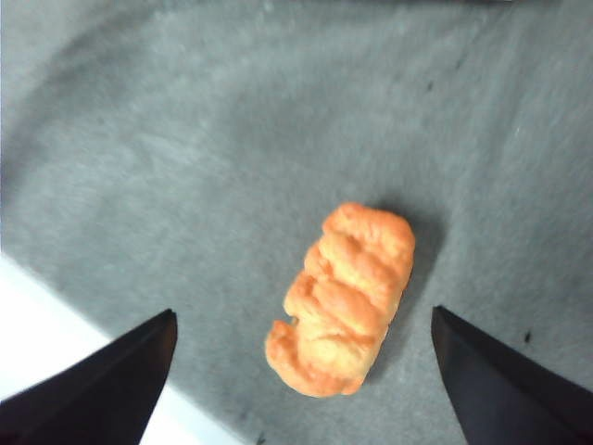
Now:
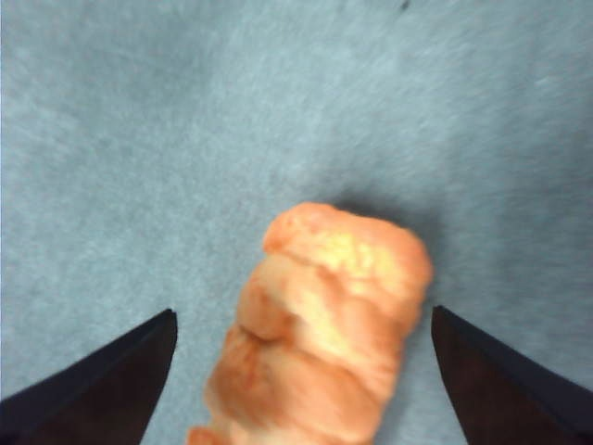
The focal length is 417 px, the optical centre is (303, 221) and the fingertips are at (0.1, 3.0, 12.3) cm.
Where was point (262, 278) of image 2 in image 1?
[319, 244]
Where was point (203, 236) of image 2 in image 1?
[294, 228]
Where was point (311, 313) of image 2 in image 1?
[340, 259]
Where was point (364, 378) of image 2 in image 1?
[369, 297]
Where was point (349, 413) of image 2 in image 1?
[358, 313]
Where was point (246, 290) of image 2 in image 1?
[311, 251]
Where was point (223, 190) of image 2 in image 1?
[308, 201]
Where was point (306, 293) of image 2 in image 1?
[338, 248]
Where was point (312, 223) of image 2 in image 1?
[348, 214]
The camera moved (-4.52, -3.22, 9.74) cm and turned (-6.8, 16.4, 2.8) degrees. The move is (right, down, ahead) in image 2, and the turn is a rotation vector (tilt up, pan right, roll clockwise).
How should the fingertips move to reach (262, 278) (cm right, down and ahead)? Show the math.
Match in image 1: (319, 244)
Lens distortion: small
Corrected for the turn = (319, 244) rotated by (6.8, -16.4, -2.8) degrees = (197, 196)
Disparity in y = 196 - 278 = -82 px
Pixels from centre = 196 - 221 = -25 px
Depth = (focal length × move down - pixels from centre × move ahead) / disparity = (417 × (-3.22) - (-25) × 9.74) / (-82) = (-1342.74 - (-243.5)) / (-82) = -1099.24 / (-82) = 13.4 cm
Right of the camera = (x - centre x) × depth / focal length = (262 - 303) × 13.4 / 417 = -1.3 cm
Down from the camera = (y - centre y) × depth / focal length = (278 - 221) × 13.4 / 417 = 1.8 cm
From the fingertips = (right, down, depth) - fingertips = (-1.3, 1.8, 13.4) - (0.1, 3.0, 12.3) = (-1.4, -1.2, 1.1) cm
Between the fingers? maybe
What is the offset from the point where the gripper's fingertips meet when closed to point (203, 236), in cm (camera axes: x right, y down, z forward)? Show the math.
Match in image 1: (294, 228)
Lens distortion: small
Corrected for the turn = (294, 228) rotated by (6.8, -16.4, -2.8) degrees = (169, 181)
Disparity in y = 181 - 236 = -55 px
Pixels from centre = 181 - 221 = -40 px
Depth = (focal length × move down - pixels from centre × move ahead) / disparity = (417 × (-3.22) - (-40) × 9.74) / (-55) = (-1342.74 - (-389.6)) / (-55) = -953.14 / (-55) = 17.3 cm
Right of the camera = (x - centre x) × depth / focal length = (203 - 303) × 17.3 / 417 = -4.1 cm
Down from the camera = (y - centre y) × depth / focal length = (236 - 221) × 17.3 / 417 = 0.6 cm
From the fingertips = (right, down, depth) - fingertips = (-4.1, 0.6, 17.3) - (0.1, 3.0, 12.3) = (-4.2, -2.4, 5.0) cm
Between the fingers? no
